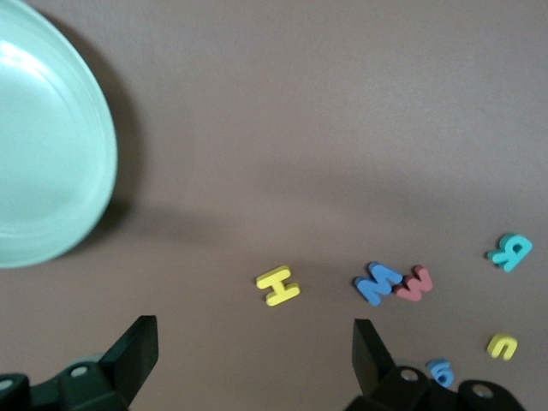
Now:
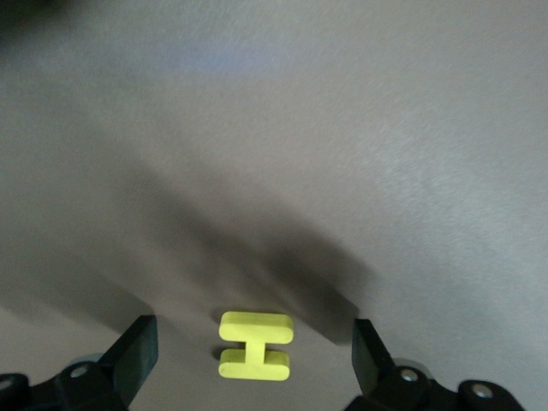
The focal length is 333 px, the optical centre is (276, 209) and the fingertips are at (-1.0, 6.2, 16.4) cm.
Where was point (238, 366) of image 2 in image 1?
[275, 298]
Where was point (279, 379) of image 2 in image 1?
[296, 294]
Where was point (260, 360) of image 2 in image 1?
[282, 290]
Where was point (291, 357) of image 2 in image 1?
[297, 282]
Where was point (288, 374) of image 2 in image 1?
[299, 290]
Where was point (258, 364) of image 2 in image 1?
[282, 292]
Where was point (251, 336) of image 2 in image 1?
[272, 281]
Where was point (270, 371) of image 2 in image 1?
[289, 292]
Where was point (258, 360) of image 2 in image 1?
[281, 290]
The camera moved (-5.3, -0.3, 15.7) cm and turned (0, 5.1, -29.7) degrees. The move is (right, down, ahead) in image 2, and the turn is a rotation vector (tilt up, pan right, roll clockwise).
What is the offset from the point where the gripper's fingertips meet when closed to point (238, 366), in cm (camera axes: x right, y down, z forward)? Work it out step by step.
Match in image 1: (275, 298)
Lens distortion: small
With the camera's turn undone = (275, 298) rotated by (0, -5.1, 29.7) degrees = (202, 279)
Disparity in y = 279 - 366 = -87 px
Pixels from centre = 279 - 209 = 70 px
Depth = (focal length × move down - pixels from centre × move ahead) / disparity = (333 × (-0.3) - 70 × 15.7) / (-87) = (-99.9 - 1099) / (-87) = -1198.9 / (-87) = 13.8 cm
Right of the camera = (x - centre x) × depth / focal length = (238 - 276) × 13.8 / 333 = -1.6 cm
Down from the camera = (y - centre y) × depth / focal length = (366 - 209) × 13.8 / 333 = 6.5 cm
Offset = (right, down, depth) - fingertips = (-1.6, 6.5, 13.8) - (-1.0, 6.2, 16.4) = (-0.6, 0.3, -2.6) cm
Would closing now pinch that exact spot? maybe
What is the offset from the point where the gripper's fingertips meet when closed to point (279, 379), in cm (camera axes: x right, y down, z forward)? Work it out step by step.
Match in image 1: (296, 294)
Lens distortion: small
With the camera's turn undone = (296, 294) rotated by (0, -5.1, 29.7) degrees = (223, 286)
Disparity in y = 286 - 379 = -93 px
Pixels from centre = 286 - 209 = 77 px
Depth = (focal length × move down - pixels from centre × move ahead) / disparity = (333 × (-0.3) - 77 × 15.7) / (-93) = (-99.9 - 1208.9) / (-93) = -1308.8 / (-93) = 14.1 cm
Right of the camera = (x - centre x) × depth / focal length = (279 - 276) × 14.1 / 333 = 0.1 cm
Down from the camera = (y - centre y) × depth / focal length = (379 - 209) × 14.1 / 333 = 7.2 cm
Offset = (right, down, depth) - fingertips = (0.1, 7.2, 14.1) - (-1.0, 6.2, 16.4) = (1.1, 1.0, -2.3) cm
Would closing now pinch that exact spot? yes
